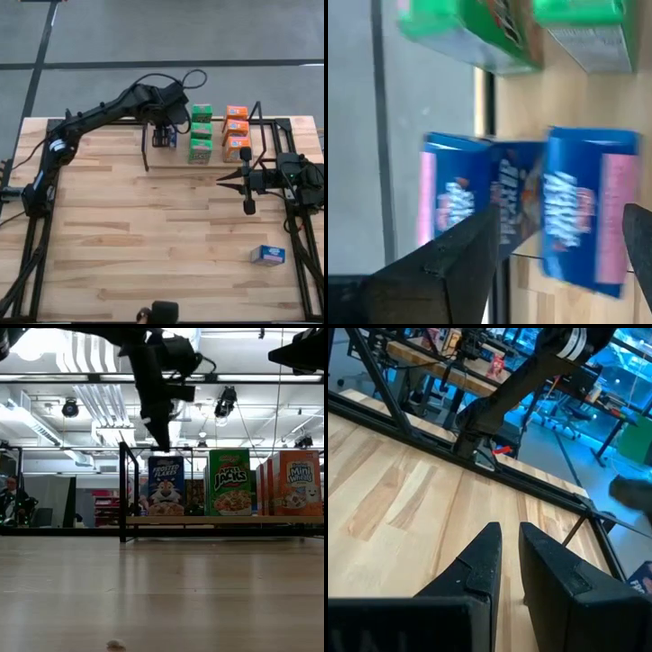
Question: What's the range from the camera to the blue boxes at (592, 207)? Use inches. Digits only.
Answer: 4.7

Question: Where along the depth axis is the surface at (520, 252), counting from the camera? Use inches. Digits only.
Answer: 10.9

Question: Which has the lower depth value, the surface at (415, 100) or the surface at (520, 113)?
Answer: surface at (520, 113)

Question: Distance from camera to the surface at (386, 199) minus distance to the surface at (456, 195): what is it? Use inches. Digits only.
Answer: 60.6

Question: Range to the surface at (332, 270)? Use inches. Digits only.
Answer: 77.6

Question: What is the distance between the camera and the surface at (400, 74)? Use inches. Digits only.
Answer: 61.8

